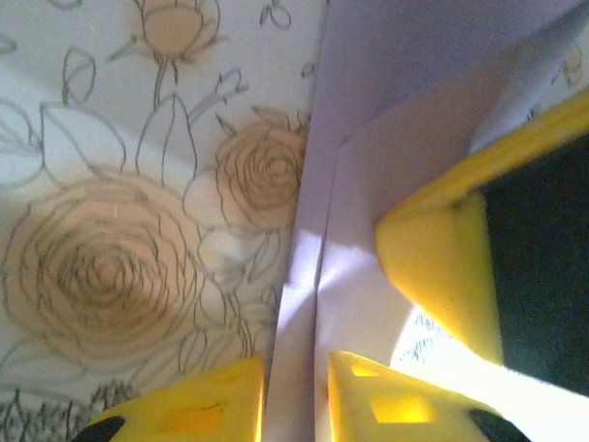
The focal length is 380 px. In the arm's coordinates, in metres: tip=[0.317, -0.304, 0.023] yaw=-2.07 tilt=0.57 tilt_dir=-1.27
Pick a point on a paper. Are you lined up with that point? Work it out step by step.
Paper: at (143, 125)
Spot straight below the gripper: (287, 364)
Offset right in the picture ≈ -0.033 m
Offset up in the picture ≈ 0.058 m
Picture right, in the arm's axes = (cos(yaw), sin(yaw)) = (cos(-2.07), sin(-2.07)) = (-0.479, -0.878)
Picture up, in the arm's axes = (-sin(yaw), cos(yaw)) = (0.878, -0.479)
Move = offset right * picture right + offset up * picture up = -0.033 * (-0.479, -0.878) + 0.058 * (0.878, -0.479) = (0.067, 0.001) m
Target = tip + move = (0.317, -0.304) + (0.067, 0.001) = (0.384, -0.303) m
Length of the move = sqrt(0.067^2 + 0.001^2) = 0.067 m
Lined up (within 0.02 m)? 0.067 >= 0.02, so no
